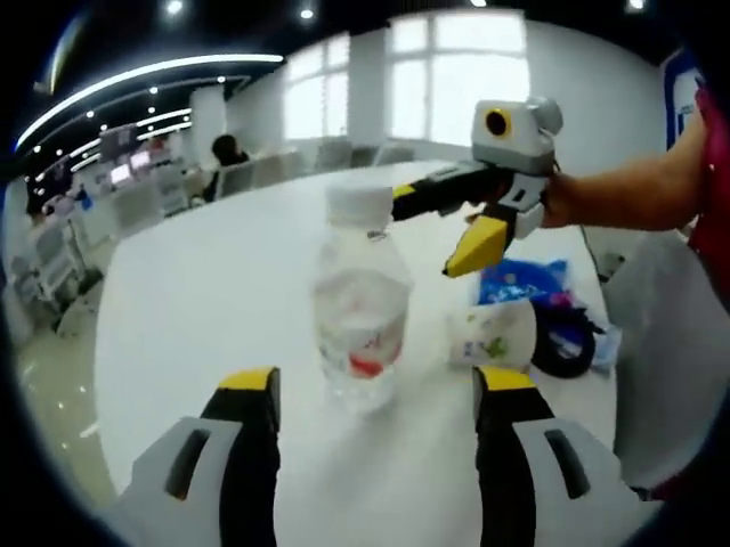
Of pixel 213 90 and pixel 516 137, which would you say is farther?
pixel 213 90

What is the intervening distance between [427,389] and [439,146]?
276.1cm

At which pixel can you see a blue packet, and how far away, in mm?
(519, 279), 278 mm

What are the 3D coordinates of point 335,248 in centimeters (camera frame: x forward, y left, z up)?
(11.3, 1.8, 0.9)

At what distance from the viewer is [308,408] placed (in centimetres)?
17.7

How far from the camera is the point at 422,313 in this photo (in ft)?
0.950

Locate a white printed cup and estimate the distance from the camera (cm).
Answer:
(493, 333), 19.1 cm

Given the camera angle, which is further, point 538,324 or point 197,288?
point 197,288

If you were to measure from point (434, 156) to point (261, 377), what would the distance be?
2864 millimetres

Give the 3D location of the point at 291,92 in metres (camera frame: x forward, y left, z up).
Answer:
(3.263, 1.467, 3.091)

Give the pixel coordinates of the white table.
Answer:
[194, 285]

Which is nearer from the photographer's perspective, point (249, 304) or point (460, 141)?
point (249, 304)

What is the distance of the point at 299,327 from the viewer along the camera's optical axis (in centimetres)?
26.2

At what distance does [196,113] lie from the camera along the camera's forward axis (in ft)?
10.944

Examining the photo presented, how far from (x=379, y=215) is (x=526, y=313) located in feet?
0.570

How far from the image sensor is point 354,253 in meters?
0.112

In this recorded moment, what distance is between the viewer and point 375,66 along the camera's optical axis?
2.339 metres

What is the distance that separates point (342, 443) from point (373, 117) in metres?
3.322

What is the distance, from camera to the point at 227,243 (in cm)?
45.2

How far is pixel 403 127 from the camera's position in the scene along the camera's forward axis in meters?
2.569

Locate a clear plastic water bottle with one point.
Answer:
(362,308)
